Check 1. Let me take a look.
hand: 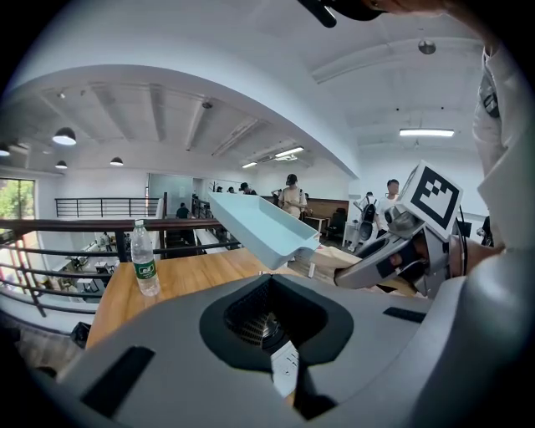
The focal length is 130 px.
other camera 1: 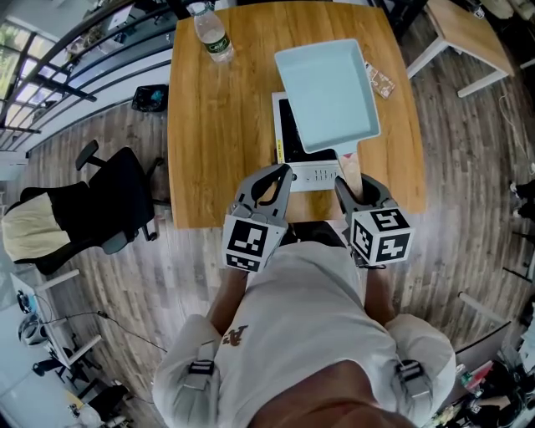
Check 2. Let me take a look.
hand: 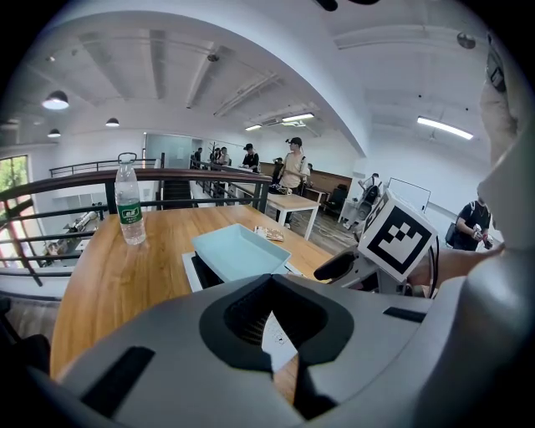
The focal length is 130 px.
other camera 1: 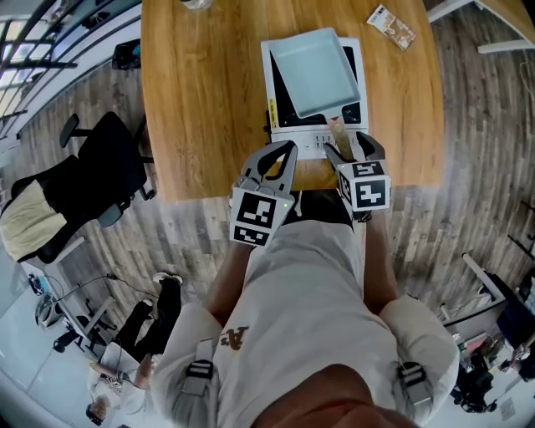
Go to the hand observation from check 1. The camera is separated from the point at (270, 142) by 4.37 m.
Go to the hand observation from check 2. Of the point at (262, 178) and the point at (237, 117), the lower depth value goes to the point at (262, 178).
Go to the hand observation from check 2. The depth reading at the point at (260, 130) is 5.66 m.
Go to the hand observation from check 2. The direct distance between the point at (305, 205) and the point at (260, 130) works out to 5.86 m.
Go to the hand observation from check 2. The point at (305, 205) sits 1.55 m from the camera.
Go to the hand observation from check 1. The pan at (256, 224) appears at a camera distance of 0.27 m.
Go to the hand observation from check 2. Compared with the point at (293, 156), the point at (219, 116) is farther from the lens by 2.64 m.
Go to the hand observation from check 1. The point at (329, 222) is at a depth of 4.34 m.
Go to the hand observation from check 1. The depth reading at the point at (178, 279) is 0.52 m.
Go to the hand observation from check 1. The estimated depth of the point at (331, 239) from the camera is 4.04 m.
